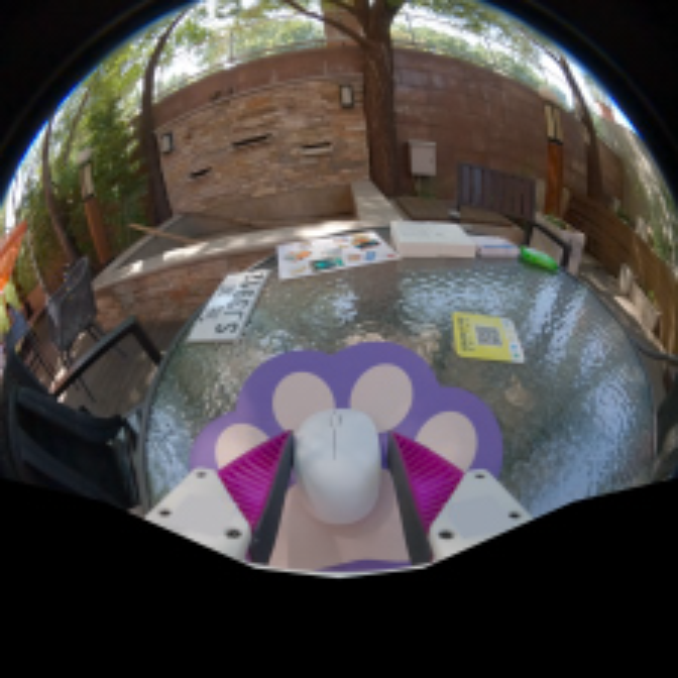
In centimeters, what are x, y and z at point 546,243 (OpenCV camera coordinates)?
(176.1, -80.3, 160.8)

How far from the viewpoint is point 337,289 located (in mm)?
387

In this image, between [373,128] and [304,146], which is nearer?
[373,128]

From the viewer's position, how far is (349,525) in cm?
15.7

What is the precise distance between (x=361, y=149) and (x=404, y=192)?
78.6 centimetres

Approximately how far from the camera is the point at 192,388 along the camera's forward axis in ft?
0.869

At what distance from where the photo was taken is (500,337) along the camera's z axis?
0.285m

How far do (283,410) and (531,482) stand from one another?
0.241 metres

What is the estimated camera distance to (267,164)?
2.488 metres

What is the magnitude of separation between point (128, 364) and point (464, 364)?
195.5cm

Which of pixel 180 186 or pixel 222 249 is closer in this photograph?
pixel 222 249

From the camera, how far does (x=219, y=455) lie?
203 millimetres

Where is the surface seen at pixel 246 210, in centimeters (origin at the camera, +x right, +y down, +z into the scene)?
(-113.4, -156.5, 283.7)

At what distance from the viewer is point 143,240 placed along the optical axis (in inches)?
83.29

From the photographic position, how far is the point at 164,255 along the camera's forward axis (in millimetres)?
1472

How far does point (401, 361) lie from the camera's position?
270mm

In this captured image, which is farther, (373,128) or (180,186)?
(180,186)

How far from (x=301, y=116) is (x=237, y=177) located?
3.437 feet

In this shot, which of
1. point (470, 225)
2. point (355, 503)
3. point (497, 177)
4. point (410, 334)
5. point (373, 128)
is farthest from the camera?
point (373, 128)

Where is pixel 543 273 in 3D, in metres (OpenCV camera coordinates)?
(0.408, -0.128, 0.399)

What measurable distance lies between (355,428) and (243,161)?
329.1cm

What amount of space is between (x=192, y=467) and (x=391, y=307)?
30.0 centimetres

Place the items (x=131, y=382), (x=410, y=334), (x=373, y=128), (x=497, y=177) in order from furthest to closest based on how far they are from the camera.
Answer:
(x=373, y=128) > (x=131, y=382) > (x=497, y=177) > (x=410, y=334)
